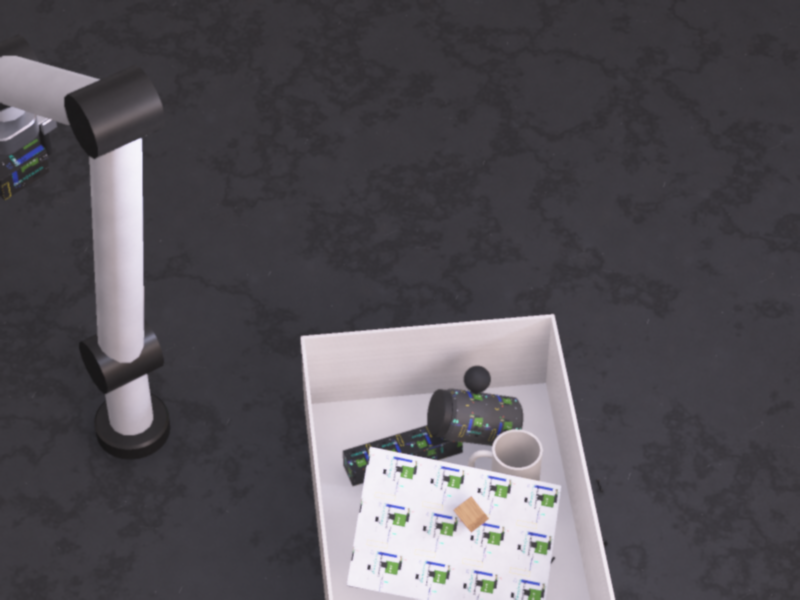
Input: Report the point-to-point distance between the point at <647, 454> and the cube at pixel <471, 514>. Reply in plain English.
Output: roughly 0.39 meters
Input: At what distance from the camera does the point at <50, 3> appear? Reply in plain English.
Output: Its depth is about 4.04 meters.
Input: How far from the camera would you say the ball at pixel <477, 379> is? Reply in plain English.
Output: 3.25 meters from the camera.
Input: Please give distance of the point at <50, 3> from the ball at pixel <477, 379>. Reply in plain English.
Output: Close to 1.32 meters.
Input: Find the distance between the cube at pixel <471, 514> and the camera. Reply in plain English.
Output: The depth is 3.08 meters.
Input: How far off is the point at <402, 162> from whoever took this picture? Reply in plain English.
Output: About 3.76 meters from the camera.
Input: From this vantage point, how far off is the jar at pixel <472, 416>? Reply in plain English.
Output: Around 3.24 meters.
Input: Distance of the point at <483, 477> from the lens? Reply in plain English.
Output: It's 3.15 meters away.
